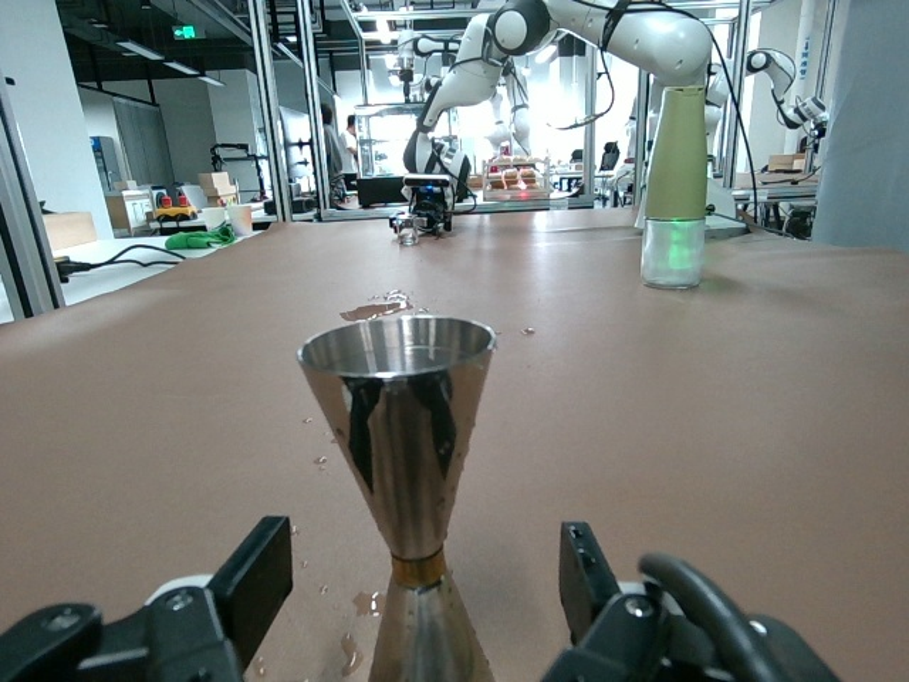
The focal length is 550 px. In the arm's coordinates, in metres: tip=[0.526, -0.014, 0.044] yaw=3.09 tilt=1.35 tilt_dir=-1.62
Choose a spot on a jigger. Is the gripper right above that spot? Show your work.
Jigger: pixel (395, 384)
Going straight down, the gripper lands at: (424, 555)
Offset right in the picture ≈ 0.002 m
Offset up in the picture ≈ -0.034 m (as if seen from straight overhead; perspective puts the point's pixel above the landing spot)
Picture right, in the arm's axes = (cos(yaw), sin(yaw)) = (cos(3.09), sin(3.09)) = (-0.999, 0.052)
Picture up, in the arm's axes = (-sin(yaw), cos(yaw)) = (-0.052, -0.999)
Move = offset right × picture right + offset up × picture up = 0.002 × (-0.999, 0.052) + (-0.034) × (-0.052, -0.999) = (0.000, 0.034) m
Target = tip + move = (0.526, -0.014) + (0.000, 0.034) = (0.526, 0.020) m
Distance to move = √(0.000² + 0.034²) = 0.034 m
Lined up (within 0.02 m)? 0.034 ≥ 0.02, so no
